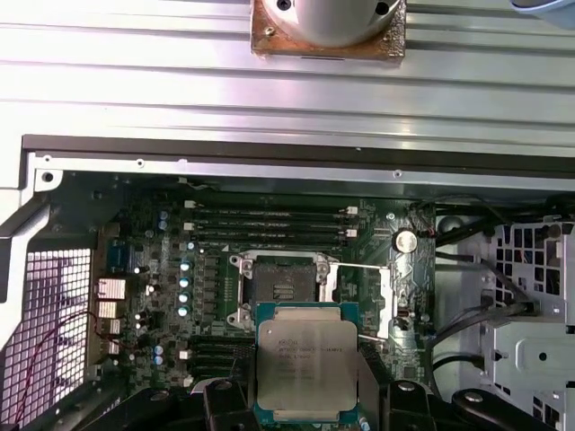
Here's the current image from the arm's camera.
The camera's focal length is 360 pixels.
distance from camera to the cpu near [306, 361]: 6.0 inches
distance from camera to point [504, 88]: 14.6 inches
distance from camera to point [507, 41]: 14.6 inches
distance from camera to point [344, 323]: 6.1 inches
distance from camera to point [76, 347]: 11.1 inches
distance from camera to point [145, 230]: 13.2 inches
